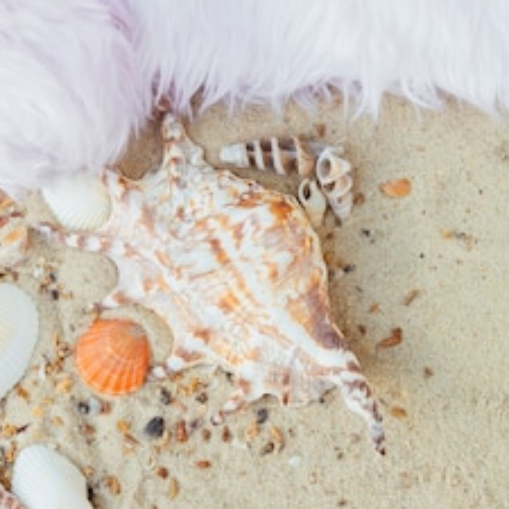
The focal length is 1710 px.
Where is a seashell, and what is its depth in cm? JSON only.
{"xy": [227, 281], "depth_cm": 51.8}
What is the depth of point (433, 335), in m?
0.539
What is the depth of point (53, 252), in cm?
54.4
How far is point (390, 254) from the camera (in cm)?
54.0
